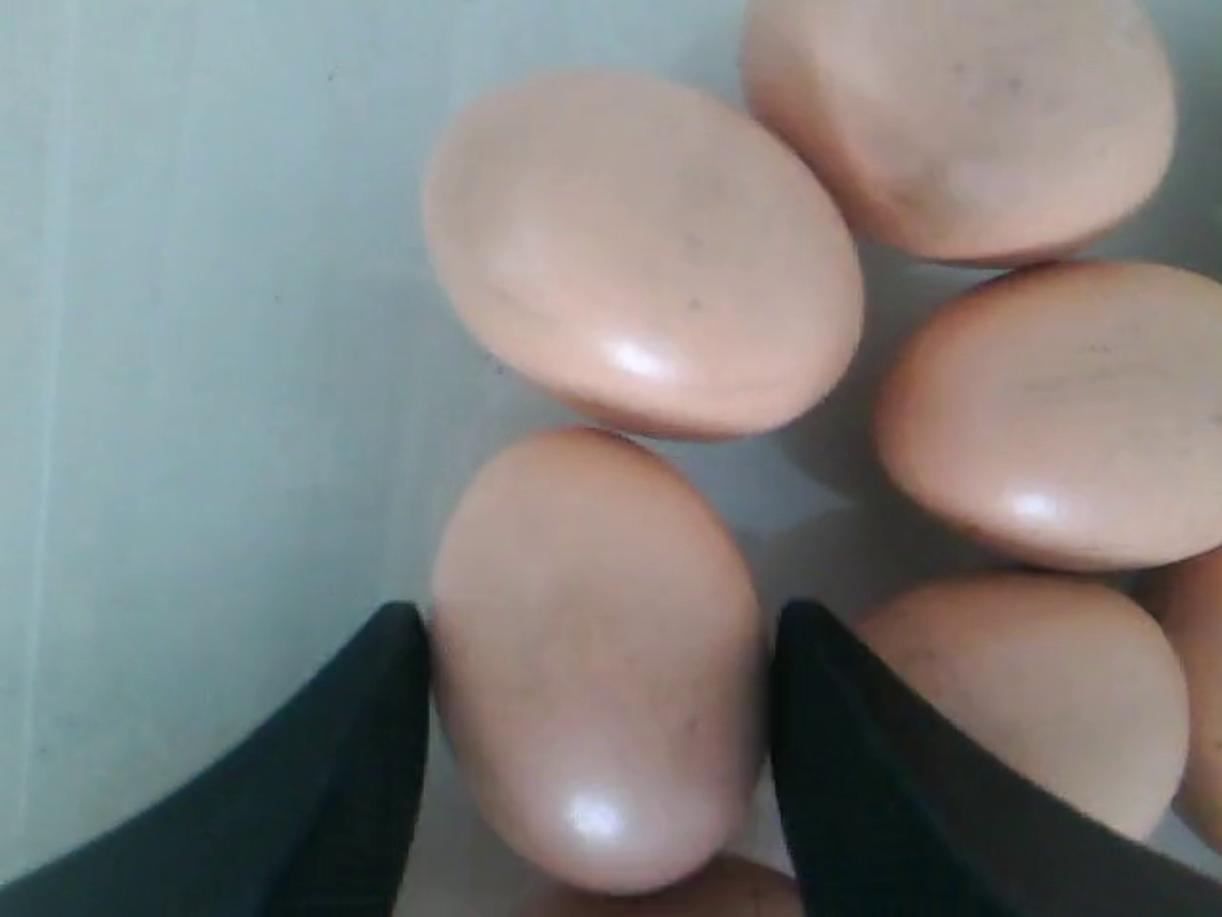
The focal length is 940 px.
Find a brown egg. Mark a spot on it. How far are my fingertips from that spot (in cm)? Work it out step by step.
Where the fingertips would meet: pixel (603, 669), depth: about 12.0 cm
Brown egg: pixel (634, 243), depth: about 10.3 cm
Ahead = object depth - fingertip depth = 10.3 - 12.0 = -1.7 cm
Right of the fingertips: about 0.4 cm
Down from the fingertips: about -5.1 cm
Straight-line distance = sqrt(ahead^2 + right^2 + down^2) = sqrt((-1.7)^2 + 0.4^2 + (-5.1)^2) = 5.4 cm
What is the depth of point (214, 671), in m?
0.139
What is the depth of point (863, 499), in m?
0.157
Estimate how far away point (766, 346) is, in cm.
10.9
